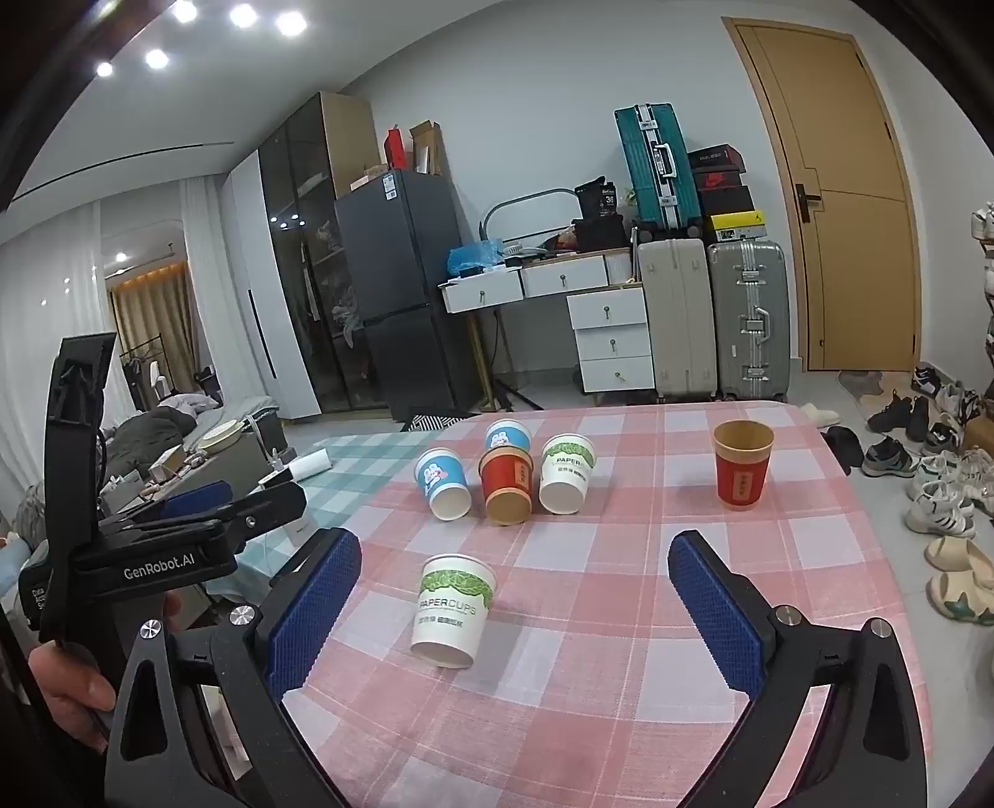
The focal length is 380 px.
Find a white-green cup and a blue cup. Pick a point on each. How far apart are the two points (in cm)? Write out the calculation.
White-green cup: at (457, 587), depth ≈ 29.7 cm
Blue cup: at (440, 475), depth ≈ 50.0 cm
Gap in the image plane ≈ 8.5 cm
Depth gap = 50.0 - 29.7 = 20.3 cm
Total distance = sqrt(gap in the image plane^2 + depth gap^2) = sqrt(8.5^2 + 20.3^2) = 22.0 cm
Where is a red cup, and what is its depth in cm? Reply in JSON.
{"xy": [750, 461], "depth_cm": 34.4}
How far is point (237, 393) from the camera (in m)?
2.756
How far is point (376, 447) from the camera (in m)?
1.070
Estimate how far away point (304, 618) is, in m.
0.074
